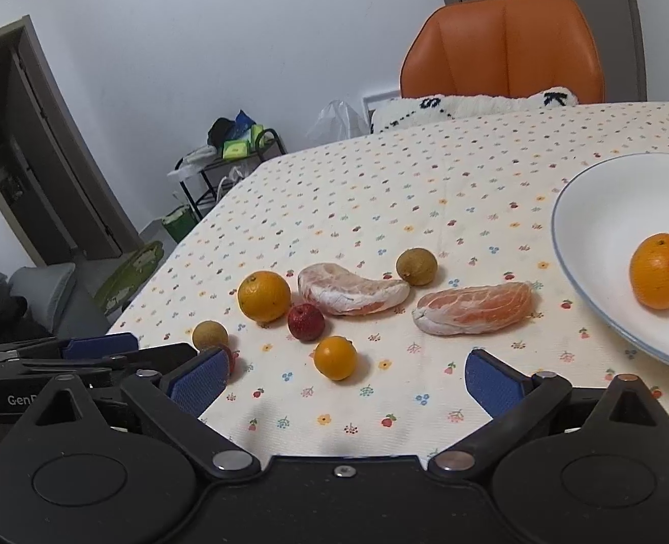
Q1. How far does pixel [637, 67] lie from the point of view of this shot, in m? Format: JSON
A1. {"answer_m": 1.1}

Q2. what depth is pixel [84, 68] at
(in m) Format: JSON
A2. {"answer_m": 1.9}

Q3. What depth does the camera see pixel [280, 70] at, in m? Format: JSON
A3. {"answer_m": 1.7}

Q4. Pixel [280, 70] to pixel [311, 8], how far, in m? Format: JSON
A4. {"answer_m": 0.4}

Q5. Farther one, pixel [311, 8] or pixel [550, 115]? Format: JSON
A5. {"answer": "pixel [311, 8]"}

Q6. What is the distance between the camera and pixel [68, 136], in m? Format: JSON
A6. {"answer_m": 2.0}

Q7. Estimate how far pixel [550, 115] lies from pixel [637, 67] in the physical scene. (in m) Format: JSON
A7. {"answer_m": 1.4}

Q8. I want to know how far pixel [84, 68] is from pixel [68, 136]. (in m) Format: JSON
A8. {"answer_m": 0.5}

